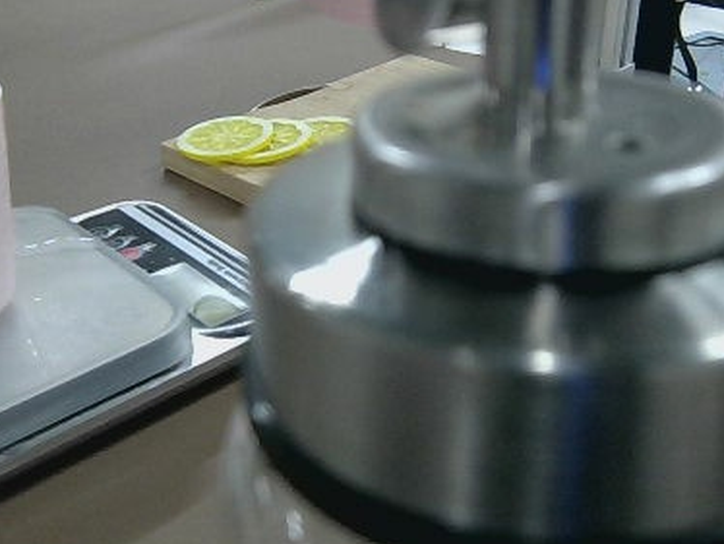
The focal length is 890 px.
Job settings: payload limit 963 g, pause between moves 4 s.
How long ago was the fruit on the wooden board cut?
Can't tell from the photo
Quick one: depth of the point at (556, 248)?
The depth is 0.223m.
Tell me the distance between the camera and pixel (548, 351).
I'd say 0.211m.
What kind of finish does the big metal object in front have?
Shiny brushed metal
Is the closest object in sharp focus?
No, the metal object nearest the camera looks blurry.
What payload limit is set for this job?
963 g
